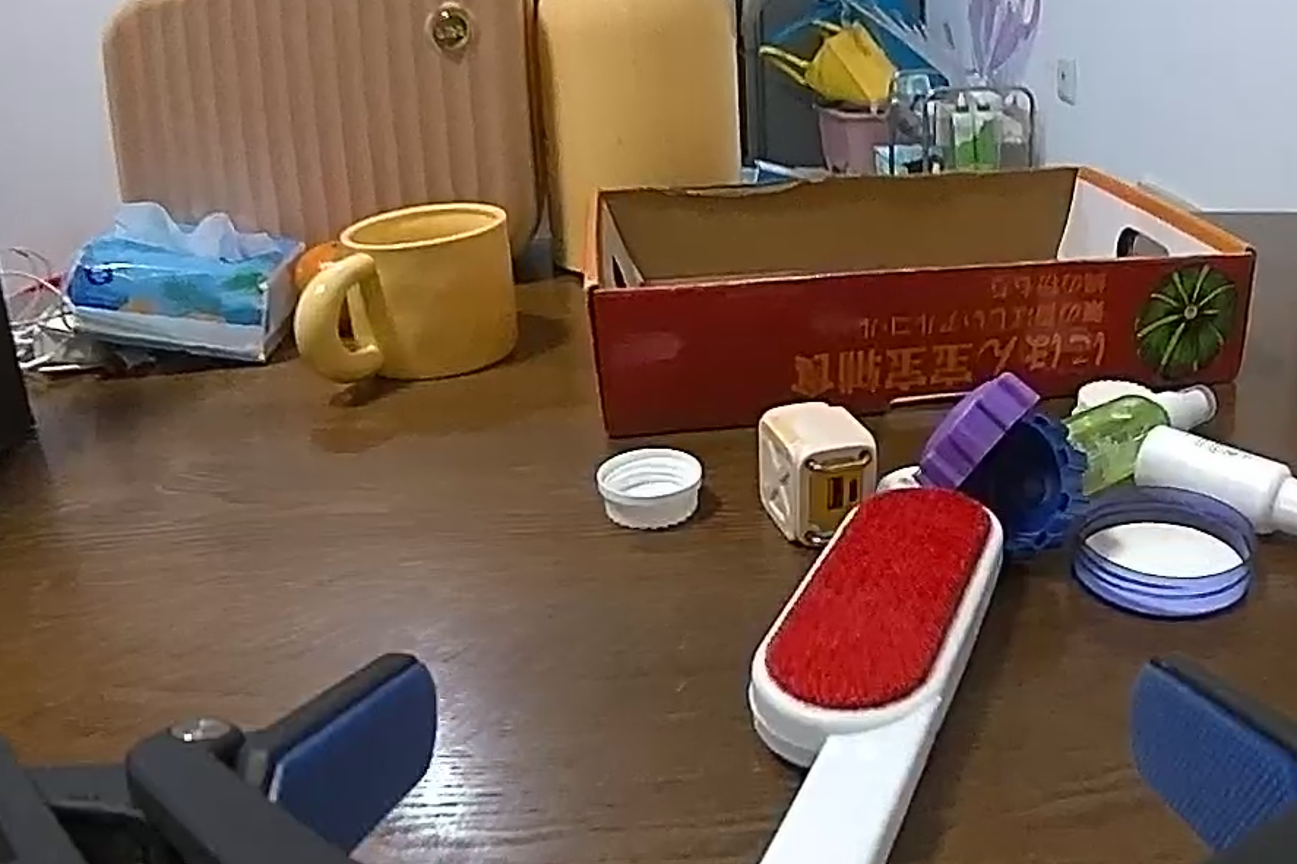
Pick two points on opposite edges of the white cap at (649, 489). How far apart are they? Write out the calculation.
Real size ≈ 4.0 cm
Edges: (597, 489), (701, 489)
Size in the image = 701 − 597 = 104 px
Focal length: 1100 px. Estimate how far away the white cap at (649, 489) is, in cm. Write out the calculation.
Distance = focal length × real size / size in the image = 1100 × 4.0 / 104 = 42.3 cm
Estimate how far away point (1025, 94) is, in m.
2.262
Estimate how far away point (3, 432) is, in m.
0.493
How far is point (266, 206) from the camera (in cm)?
68.3
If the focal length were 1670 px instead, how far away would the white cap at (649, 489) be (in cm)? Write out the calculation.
Distance = focal length × real size / size in the image = 1670 × 4.0 / 104 = 64.2 cm
